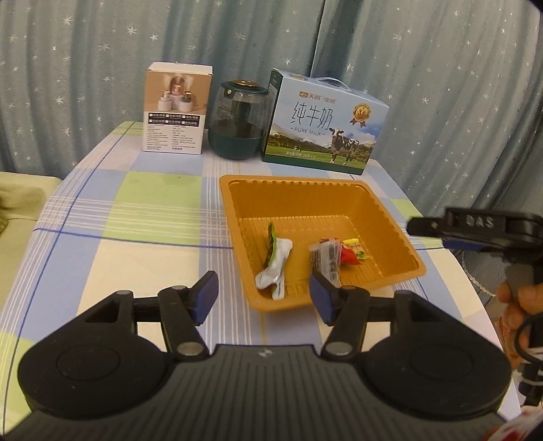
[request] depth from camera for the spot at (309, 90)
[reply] 19 inches.
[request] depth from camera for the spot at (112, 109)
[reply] 25 inches.
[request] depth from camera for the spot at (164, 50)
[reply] 21 inches.
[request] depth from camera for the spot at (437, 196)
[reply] 40 inches.
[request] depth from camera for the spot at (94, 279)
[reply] 10 inches.
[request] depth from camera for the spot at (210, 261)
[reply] 13 inches.
